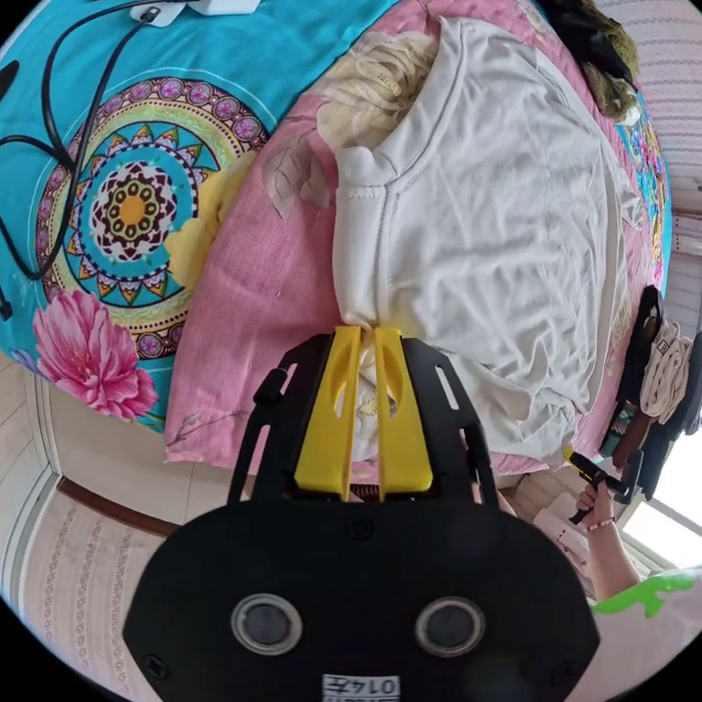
How far off is point (554, 517) from whoever took this picture (cm)?
132.9
How much deeper does point (298, 428) sit in the image than point (354, 553) (cm)?
3.1
Estimate depth: point (288, 458). Report lengths in cm.
6.9
I want to know how far point (186, 140) is from the camera. Report lengths in cm.
10.8
Can you tell if point (428, 442) is more than 4 centimetres away from the camera? Answer yes or no.
Yes.
